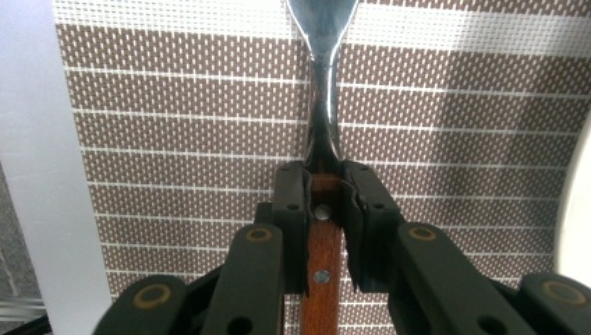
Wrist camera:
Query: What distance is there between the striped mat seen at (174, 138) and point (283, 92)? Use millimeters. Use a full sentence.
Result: The striped mat seen at (174, 138) and point (283, 92) are 40 mm apart.
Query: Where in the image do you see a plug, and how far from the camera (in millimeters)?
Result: I don't see any plug in this image.
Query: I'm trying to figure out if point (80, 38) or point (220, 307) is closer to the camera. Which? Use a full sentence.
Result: Of point (80, 38) and point (220, 307), the camera is closer to point (220, 307).
